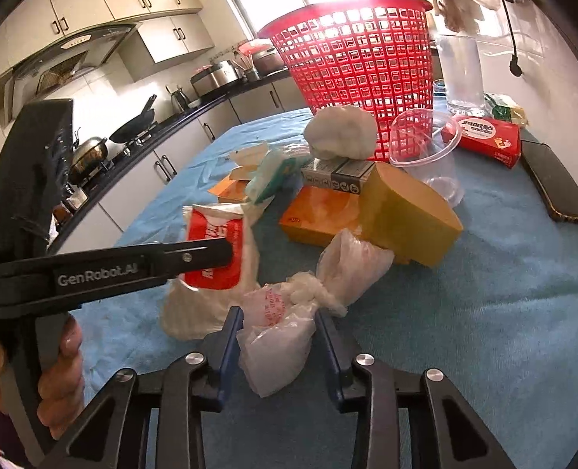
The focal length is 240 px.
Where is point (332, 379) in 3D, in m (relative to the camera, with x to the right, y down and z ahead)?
(0.016, 0.050, 0.072)

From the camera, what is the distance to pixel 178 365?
0.215 ft

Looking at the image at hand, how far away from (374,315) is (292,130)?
0.39m

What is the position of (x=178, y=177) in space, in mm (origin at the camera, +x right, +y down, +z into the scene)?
(-238, -128, 468)

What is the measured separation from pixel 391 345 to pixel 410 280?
0.05 metres

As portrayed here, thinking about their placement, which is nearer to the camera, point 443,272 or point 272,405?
point 272,405

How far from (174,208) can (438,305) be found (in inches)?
14.53

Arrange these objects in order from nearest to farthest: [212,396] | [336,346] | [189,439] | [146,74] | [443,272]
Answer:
[189,439], [212,396], [336,346], [443,272], [146,74]

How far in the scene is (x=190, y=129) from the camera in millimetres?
1181

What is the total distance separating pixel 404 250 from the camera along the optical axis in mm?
125

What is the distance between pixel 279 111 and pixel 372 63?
1.43 meters

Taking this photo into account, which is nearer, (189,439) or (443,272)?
(189,439)

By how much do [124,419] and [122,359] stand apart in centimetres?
17.8

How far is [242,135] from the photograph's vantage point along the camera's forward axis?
1.704 ft

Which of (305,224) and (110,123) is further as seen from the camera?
(110,123)

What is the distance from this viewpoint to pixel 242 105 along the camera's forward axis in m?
1.46

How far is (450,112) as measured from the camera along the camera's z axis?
1.027ft

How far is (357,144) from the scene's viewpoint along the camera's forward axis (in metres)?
0.18

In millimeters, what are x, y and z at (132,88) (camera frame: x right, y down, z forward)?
(-1125, -1116, 1236)

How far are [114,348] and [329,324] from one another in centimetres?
22.0

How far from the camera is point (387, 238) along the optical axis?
0.13 meters

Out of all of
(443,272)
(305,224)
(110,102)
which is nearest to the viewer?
(443,272)

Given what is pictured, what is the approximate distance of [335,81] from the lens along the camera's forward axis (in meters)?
0.19
